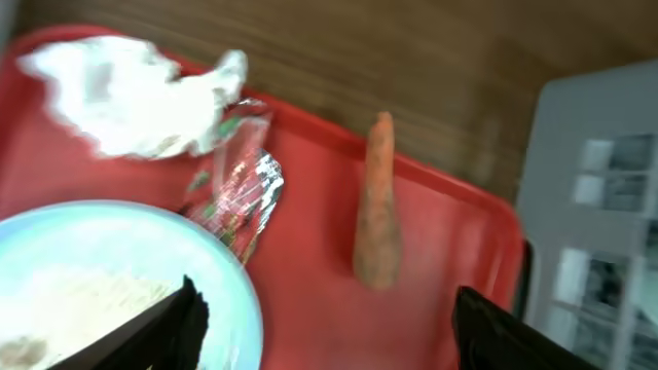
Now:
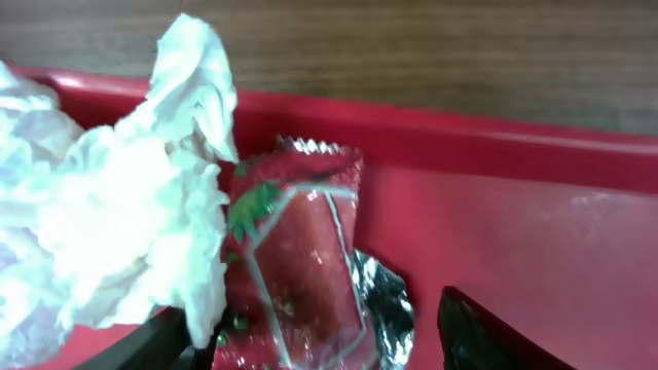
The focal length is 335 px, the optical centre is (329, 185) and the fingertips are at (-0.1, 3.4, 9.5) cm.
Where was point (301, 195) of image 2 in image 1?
[247, 121]
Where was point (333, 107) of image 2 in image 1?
[270, 98]
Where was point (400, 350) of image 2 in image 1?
[270, 203]
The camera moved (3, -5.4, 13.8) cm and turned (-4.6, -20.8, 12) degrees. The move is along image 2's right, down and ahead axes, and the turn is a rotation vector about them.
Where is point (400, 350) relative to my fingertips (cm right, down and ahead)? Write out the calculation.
In image 1: (270, 203)
Lens distortion: small
Corrected for the turn = (270, 203) rotated by (4.6, 20.8, -12) degrees = (394, 175)
Parallax in y = 175 - 350 = -175 px
Pixels from centre = 175 - 185 = -10 px
Depth = (focal length * move down - pixels from centre * move ahead) / parallax = (335 * (-5.4) - (-10) * 13.8) / (-175) = (-1809 - (-138)) / (-175) = -1671 / (-175) = 9.5 cm
Right of the camera = (x - centre x) * depth / focal length = (400 - 329) * 9.5 / 335 = 2.0 cm
Down from the camera = (y - centre y) * depth / focal length = (350 - 185) * 9.5 / 335 = 4.7 cm
Offset = (right, down, depth) - fingertips = (2.0, 4.7, 9.5) - (-0.1, 3.4, 9.5) = (2.1, 1.3, 0.0) cm
Is that point where the fingertips would close? maybe
